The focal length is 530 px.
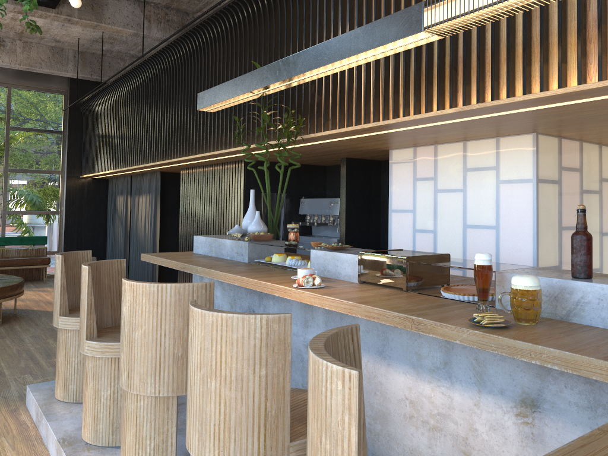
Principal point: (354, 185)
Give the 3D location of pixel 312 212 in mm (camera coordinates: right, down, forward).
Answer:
(-514, 322, 6420)

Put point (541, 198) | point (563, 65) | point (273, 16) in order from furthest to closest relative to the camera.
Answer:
1. point (273, 16)
2. point (541, 198)
3. point (563, 65)

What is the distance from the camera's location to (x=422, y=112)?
11.3 feet

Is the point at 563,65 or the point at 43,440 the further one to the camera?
the point at 43,440

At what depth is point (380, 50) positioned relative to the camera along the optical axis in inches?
113

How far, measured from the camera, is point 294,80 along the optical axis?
140 inches

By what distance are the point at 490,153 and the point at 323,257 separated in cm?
179

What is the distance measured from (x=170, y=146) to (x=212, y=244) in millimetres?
2988

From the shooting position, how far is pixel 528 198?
3.91 m

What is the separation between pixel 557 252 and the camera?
158 inches

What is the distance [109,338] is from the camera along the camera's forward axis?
2.94 meters

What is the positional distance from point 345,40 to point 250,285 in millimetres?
1496

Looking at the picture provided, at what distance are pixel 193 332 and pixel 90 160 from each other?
9683 mm

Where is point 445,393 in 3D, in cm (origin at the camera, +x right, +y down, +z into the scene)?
(41, 93, 235)

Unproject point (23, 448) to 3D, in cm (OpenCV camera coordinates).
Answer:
(-197, 157, 314)

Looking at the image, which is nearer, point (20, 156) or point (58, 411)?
point (58, 411)

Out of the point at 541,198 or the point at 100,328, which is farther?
the point at 541,198

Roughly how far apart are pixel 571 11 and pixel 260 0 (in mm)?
3189

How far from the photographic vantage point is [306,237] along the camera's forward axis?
21.2ft

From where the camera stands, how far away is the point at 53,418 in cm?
322

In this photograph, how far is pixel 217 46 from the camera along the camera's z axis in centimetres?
589

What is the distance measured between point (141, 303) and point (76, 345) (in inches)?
63.3

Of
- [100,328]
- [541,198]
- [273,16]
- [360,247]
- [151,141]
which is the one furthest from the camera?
[151,141]
